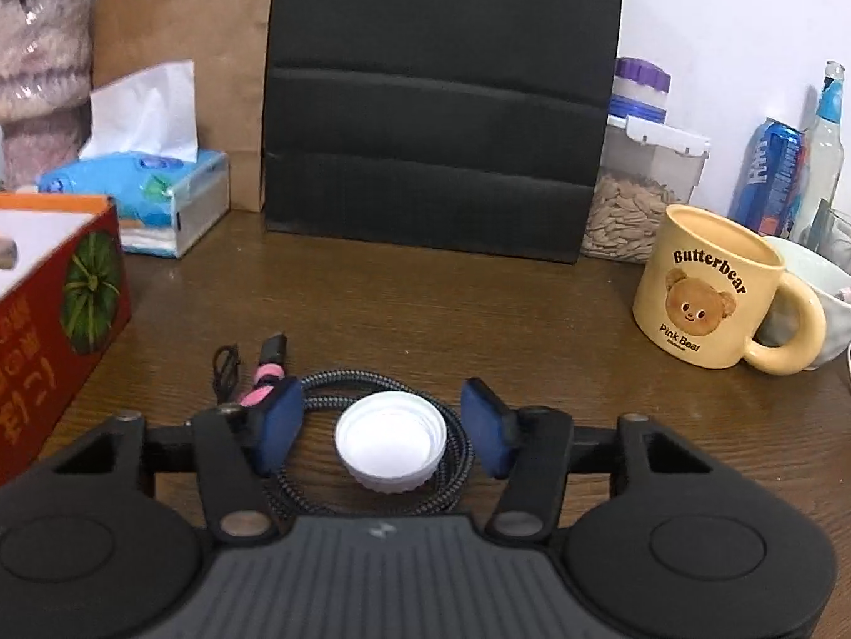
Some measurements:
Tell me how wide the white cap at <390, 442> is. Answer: A gripper closing on the white cap at <390, 442> needs an opening of about 4.0 cm.
